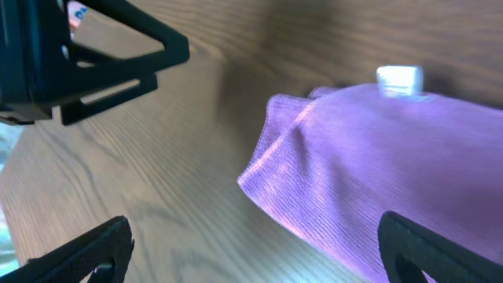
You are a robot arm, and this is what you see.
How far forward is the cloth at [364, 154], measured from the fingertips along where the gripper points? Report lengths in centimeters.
6.5
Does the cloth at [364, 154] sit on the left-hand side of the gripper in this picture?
no
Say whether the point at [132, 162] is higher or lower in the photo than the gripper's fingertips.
higher
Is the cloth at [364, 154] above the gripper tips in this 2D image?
yes
